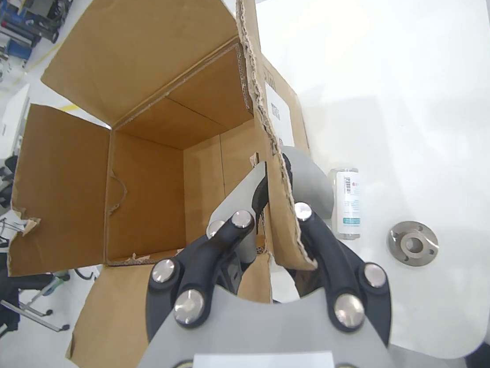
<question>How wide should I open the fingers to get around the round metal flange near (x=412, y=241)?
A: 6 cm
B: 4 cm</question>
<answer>A</answer>
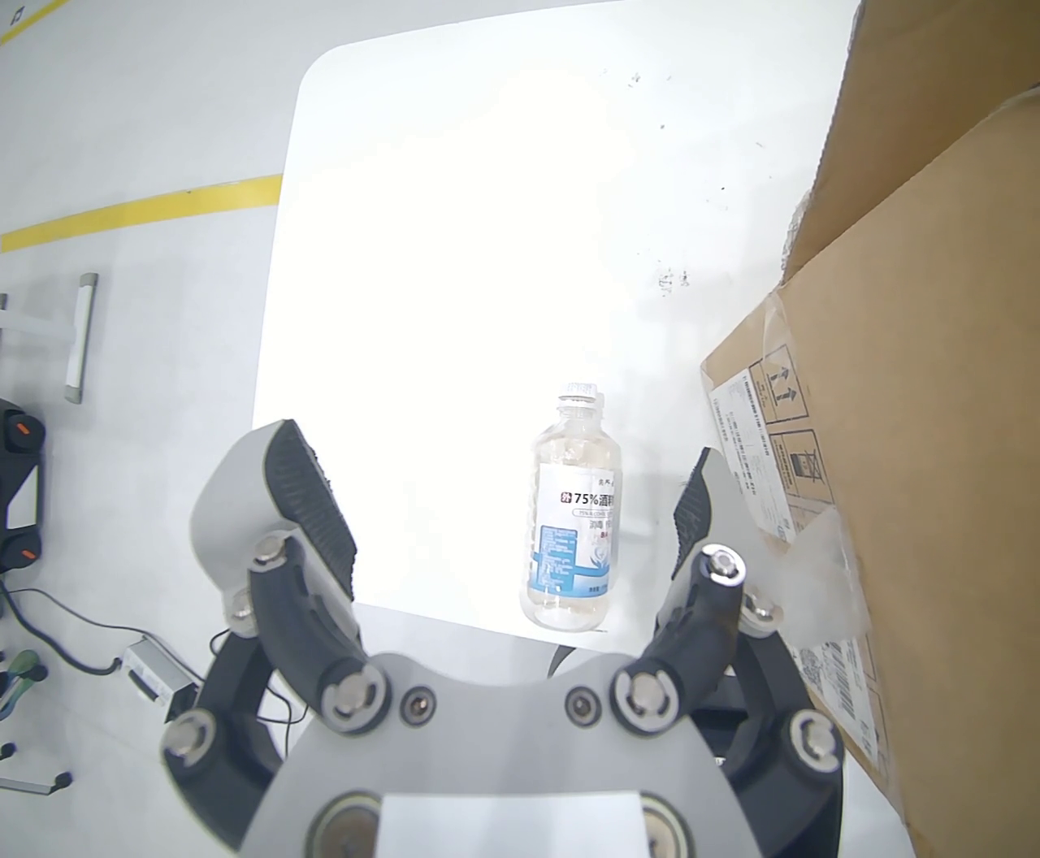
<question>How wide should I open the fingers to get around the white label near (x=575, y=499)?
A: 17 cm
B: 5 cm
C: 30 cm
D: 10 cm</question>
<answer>B</answer>
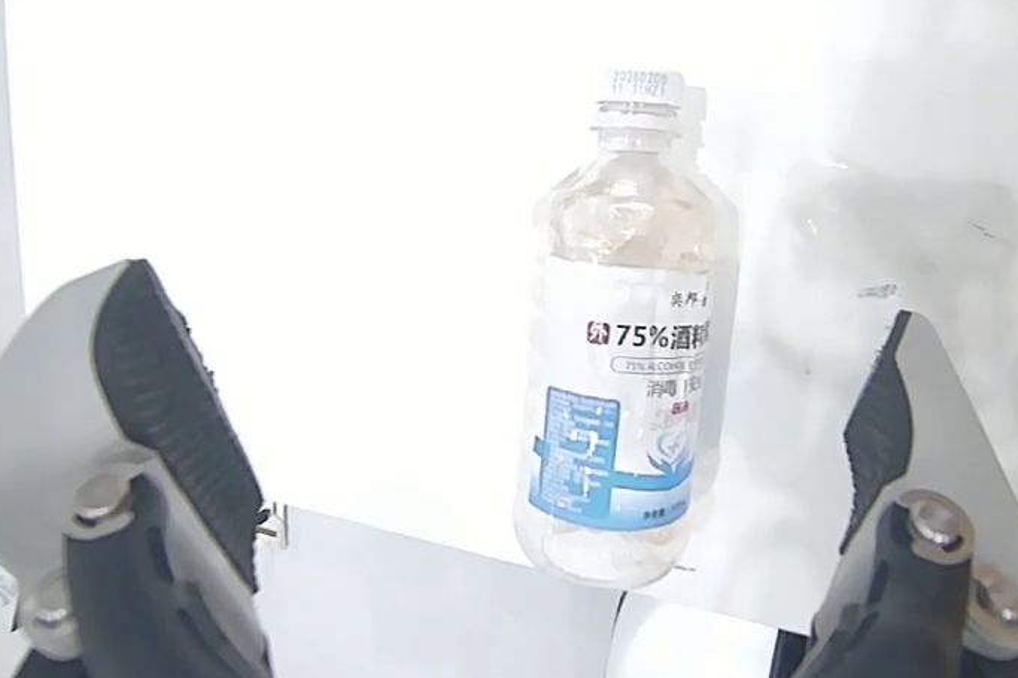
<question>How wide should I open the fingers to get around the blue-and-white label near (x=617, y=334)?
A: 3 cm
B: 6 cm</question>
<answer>B</answer>
